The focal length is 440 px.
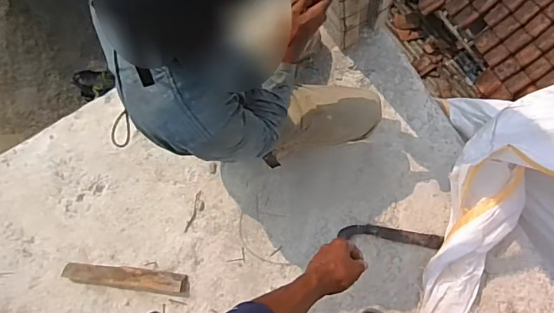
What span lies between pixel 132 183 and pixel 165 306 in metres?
0.432

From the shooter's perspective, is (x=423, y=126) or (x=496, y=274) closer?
(x=496, y=274)

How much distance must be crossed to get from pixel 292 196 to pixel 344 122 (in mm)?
376

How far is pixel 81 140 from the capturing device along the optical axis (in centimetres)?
170.8

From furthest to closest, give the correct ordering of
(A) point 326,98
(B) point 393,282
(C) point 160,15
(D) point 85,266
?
(D) point 85,266 > (B) point 393,282 > (A) point 326,98 > (C) point 160,15

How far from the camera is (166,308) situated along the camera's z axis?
1.477 metres

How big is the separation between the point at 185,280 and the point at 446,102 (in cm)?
109.7

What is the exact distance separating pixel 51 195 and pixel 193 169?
51.4cm

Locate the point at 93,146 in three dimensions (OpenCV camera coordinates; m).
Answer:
(-0.648, -0.029, 1.706)

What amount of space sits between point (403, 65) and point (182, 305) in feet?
3.631

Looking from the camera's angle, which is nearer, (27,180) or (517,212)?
(517,212)

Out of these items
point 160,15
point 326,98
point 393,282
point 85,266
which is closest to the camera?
point 160,15

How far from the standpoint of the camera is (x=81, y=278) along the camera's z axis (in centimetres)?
156.7

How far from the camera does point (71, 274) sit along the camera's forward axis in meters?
1.569

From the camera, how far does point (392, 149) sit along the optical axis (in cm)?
148.7

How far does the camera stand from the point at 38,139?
5.688 ft

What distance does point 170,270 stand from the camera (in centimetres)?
151.3

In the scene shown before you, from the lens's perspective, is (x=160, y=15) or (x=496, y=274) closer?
(x=160, y=15)

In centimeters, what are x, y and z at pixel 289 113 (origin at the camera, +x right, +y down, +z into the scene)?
(4.0, -11.4, 121.2)

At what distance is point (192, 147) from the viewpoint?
2.840 ft

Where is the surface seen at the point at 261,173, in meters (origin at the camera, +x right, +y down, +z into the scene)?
(-0.047, 0.059, 1.533)

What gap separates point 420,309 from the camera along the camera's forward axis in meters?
1.321

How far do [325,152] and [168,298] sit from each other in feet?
2.322
